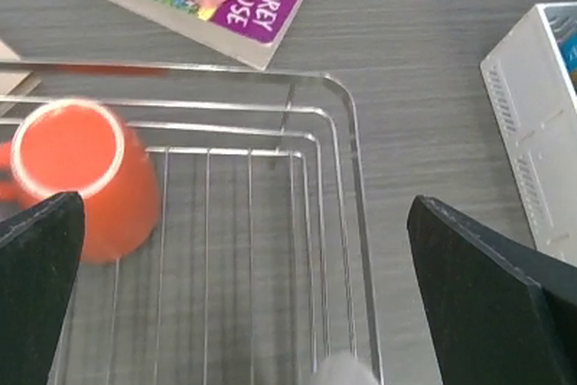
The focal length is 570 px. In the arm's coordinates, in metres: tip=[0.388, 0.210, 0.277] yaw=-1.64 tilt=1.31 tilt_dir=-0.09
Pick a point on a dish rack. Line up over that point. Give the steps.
Dish rack: at (191, 343)
Going straight down, the gripper lands at: (221, 326)
Offset right in the image ≈ -0.020 m
Offset up in the image ≈ -0.012 m
Image right, in the arm's axes = (cos(yaw), sin(yaw)) = (cos(-1.64), sin(-1.64)) = (-0.069, -0.998)
Image up, in the arm's axes = (-sin(yaw), cos(yaw)) = (0.998, -0.069)
Move = offset right · image right + offset up · image up = -0.020 · (-0.069, -0.998) + (-0.012) · (0.998, -0.069) = (-0.011, 0.021) m
Target = tip + move = (0.388, 0.210) + (-0.011, 0.021) = (0.377, 0.231) m
Distance to move = √((-0.011)² + 0.021²) = 0.024 m
Already lined up (within 0.02 m)? 0.024 ≥ 0.02, so no
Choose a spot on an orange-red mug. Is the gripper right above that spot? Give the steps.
Orange-red mug: at (72, 147)
Going straight down, the gripper lands at: (221, 326)
Offset right in the image ≈ -0.081 m
Offset up in the image ≈ 0.072 m
Image right, in the arm's axes = (cos(yaw), sin(yaw)) = (cos(-1.64), sin(-1.64)) = (-0.069, -0.998)
Image up, in the arm's axes = (-sin(yaw), cos(yaw)) = (0.998, -0.069)
Move = offset right · image right + offset up · image up = -0.081 · (-0.069, -0.998) + 0.072 · (0.998, -0.069) = (0.077, 0.076) m
Target = tip + move = (0.388, 0.210) + (0.077, 0.076) = (0.465, 0.286) m
Distance to move = √(0.077² + 0.076²) = 0.108 m
Lined up (within 0.02 m)? 0.108 ≥ 0.02, so no
